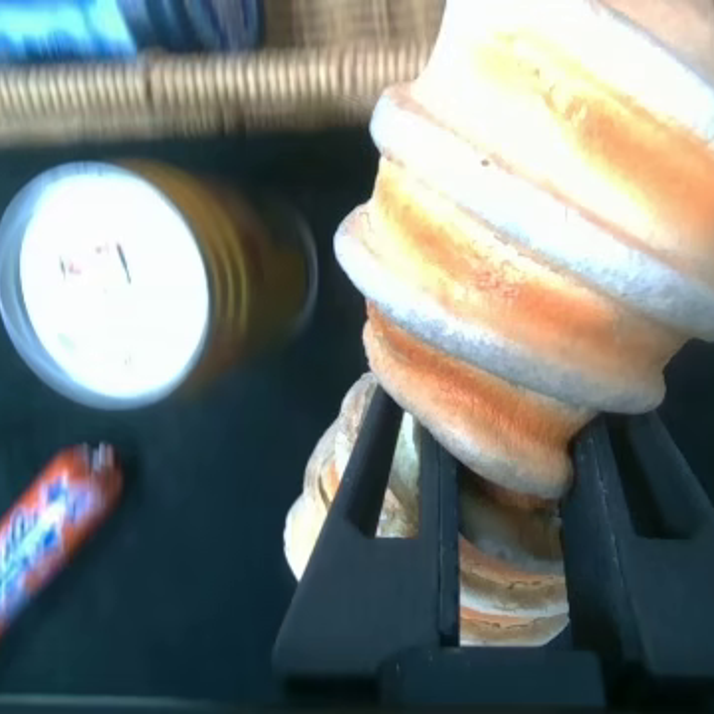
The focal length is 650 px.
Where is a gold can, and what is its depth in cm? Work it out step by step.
Location: (116, 278)
Edge pixels: (146, 159), (165, 399)
Size in the image = √((165 - 146)² + (399 - 159)²) = 241 px
Actual size ≈ 6.4 cm
Depth = focal length × actual size / size in the image = 650 × 6.4 / 241 = 17.3 cm
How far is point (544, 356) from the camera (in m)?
0.087
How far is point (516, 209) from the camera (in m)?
0.082
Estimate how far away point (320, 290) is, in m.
0.249
